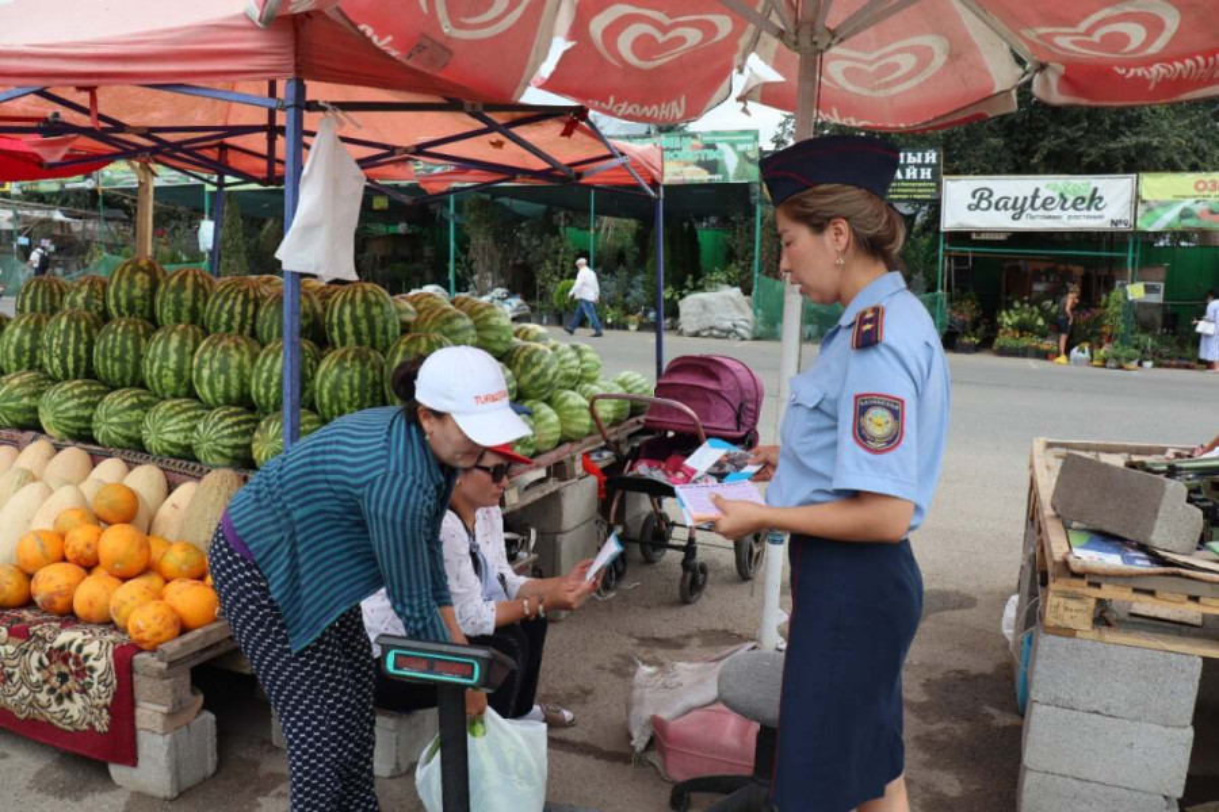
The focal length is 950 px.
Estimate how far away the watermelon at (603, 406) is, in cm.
600.8
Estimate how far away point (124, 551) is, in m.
3.756
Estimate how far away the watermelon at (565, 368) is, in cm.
591.0
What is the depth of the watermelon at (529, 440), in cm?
500.0
